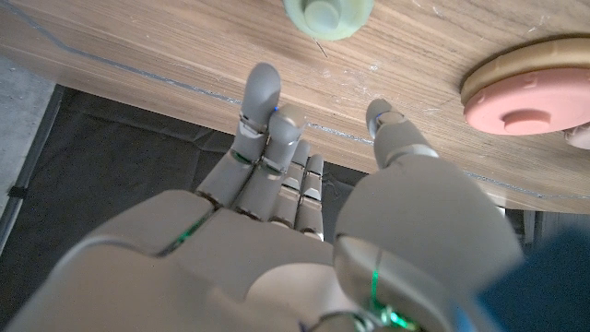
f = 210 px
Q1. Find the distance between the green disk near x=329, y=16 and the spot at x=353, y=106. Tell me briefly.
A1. approx 170 millimeters

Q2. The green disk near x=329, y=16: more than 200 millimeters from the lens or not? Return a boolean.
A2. false

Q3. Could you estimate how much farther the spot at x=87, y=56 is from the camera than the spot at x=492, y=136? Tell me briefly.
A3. That's about 44 millimeters.

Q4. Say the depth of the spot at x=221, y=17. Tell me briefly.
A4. The camera is 195 millimeters from the spot at x=221, y=17.

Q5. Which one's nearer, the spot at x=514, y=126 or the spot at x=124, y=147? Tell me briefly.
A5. The spot at x=514, y=126 sits closer.

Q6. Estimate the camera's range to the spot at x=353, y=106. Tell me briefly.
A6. The camera is 296 millimeters from the spot at x=353, y=106.

